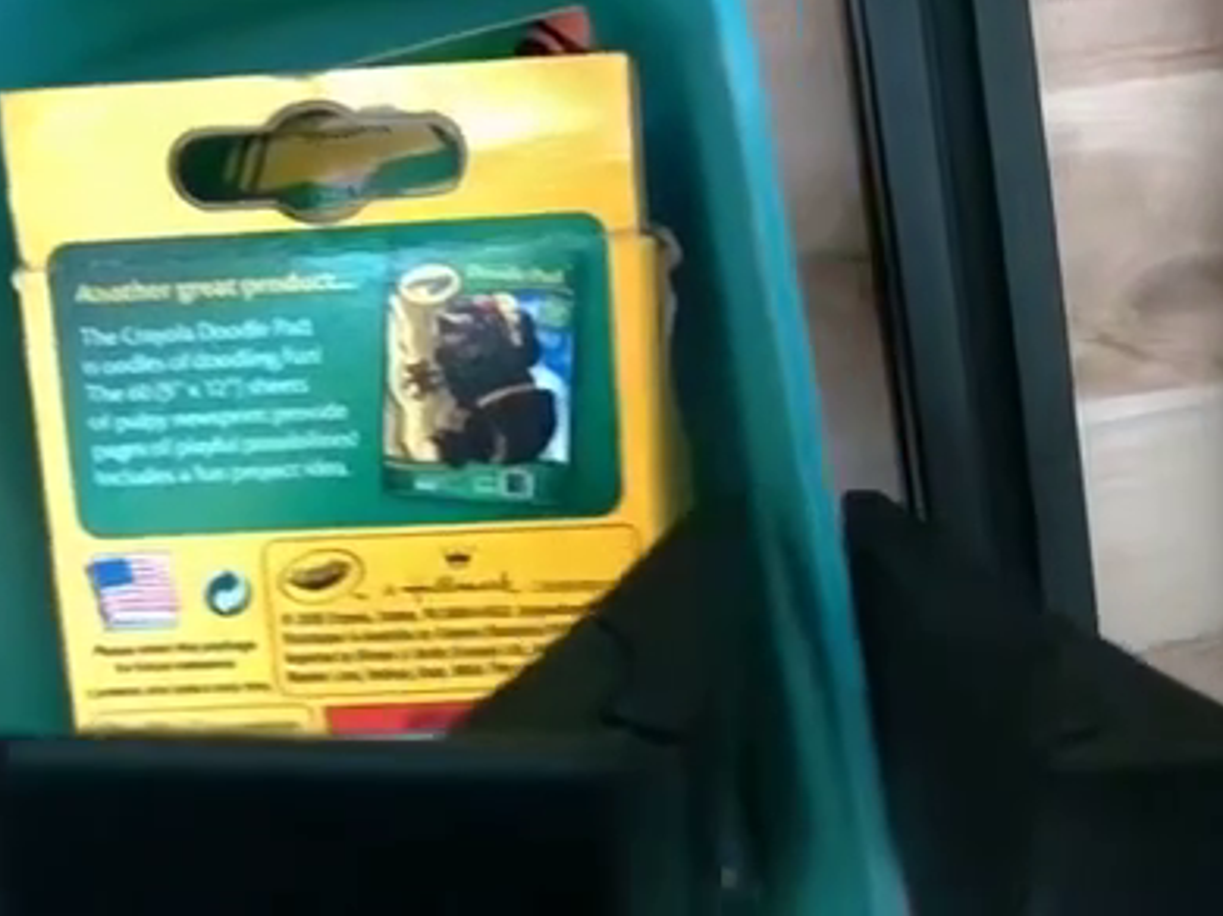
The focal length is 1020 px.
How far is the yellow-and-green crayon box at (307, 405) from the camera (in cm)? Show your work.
True span ≈ 6.7 cm
Opposite edges: (34, 424), (673, 381)
Apparent span = √((673 − 34)² + (424 − 381)²) = 640 px
Depth = focal length × true span ÷ apparent span = 1020 × 6.7 ÷ 640 = 10.7 cm
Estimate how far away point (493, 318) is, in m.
0.106
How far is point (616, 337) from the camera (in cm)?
10.6
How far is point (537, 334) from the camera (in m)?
0.106
